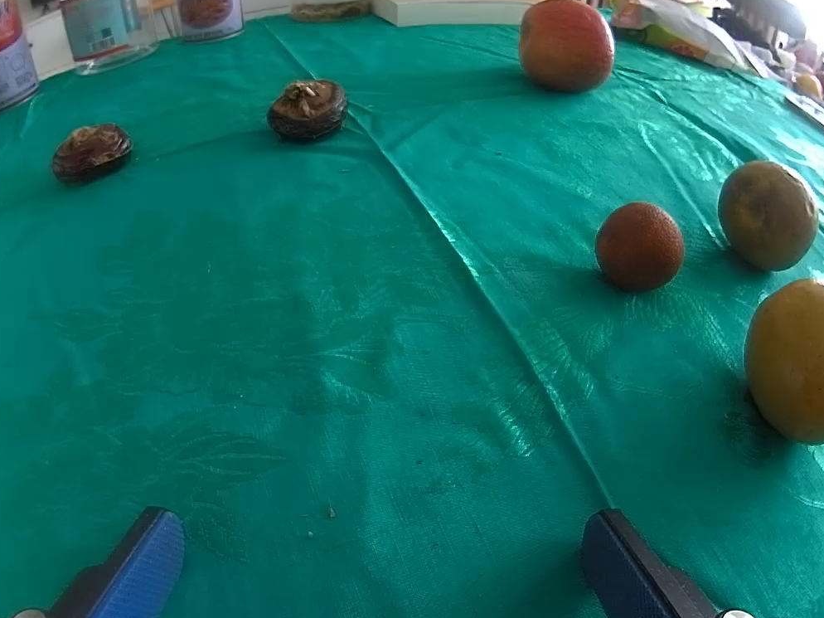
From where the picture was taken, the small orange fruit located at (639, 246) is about 15.0 cm away.
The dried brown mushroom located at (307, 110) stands 2.7 cm high.
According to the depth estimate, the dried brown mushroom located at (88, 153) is 21.2 cm from the camera.
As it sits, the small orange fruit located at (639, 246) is 2.9 cm tall.
